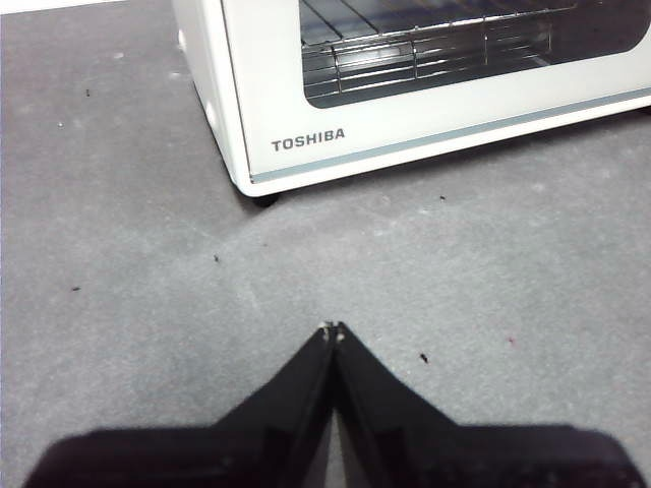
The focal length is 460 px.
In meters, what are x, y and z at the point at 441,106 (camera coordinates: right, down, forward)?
(0.061, -0.078, 0.261)

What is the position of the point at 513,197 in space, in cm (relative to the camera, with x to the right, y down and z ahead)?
(11.2, -2.9, 28.9)

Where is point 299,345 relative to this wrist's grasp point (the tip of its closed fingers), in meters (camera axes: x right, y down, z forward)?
(-0.017, 0.017, 0.090)

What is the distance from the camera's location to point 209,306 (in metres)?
0.229

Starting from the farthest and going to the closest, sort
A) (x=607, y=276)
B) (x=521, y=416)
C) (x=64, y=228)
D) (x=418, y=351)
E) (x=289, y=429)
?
1. (x=64, y=228)
2. (x=607, y=276)
3. (x=418, y=351)
4. (x=521, y=416)
5. (x=289, y=429)

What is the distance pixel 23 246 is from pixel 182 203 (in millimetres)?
89

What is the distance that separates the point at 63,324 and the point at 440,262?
0.191 metres

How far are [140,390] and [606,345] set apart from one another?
208 mm

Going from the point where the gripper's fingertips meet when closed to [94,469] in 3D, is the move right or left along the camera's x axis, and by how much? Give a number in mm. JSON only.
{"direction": "left", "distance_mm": 28}

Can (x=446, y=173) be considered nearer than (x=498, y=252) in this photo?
No

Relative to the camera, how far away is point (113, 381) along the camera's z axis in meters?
0.200

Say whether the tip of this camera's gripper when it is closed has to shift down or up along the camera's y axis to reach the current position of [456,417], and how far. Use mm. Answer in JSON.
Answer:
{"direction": "down", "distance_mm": 40}

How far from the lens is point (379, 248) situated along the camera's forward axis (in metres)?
0.258

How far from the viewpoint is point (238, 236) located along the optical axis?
26.6cm

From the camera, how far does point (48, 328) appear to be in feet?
0.724

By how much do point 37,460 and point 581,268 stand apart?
264mm

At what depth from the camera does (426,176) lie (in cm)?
30.6

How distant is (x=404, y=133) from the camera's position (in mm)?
264

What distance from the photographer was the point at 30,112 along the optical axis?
0.371 meters

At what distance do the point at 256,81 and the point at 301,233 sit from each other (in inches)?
3.49

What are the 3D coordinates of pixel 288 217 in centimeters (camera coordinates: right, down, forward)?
(-2.7, -1.7, 27.8)

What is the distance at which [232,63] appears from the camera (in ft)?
0.673

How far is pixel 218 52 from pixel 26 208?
0.173 metres

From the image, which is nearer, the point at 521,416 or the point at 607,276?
the point at 521,416

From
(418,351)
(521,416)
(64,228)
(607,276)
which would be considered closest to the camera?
(521,416)

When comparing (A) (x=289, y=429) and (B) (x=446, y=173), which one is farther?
(B) (x=446, y=173)

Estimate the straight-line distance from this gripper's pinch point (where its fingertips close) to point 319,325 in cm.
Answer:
9.8
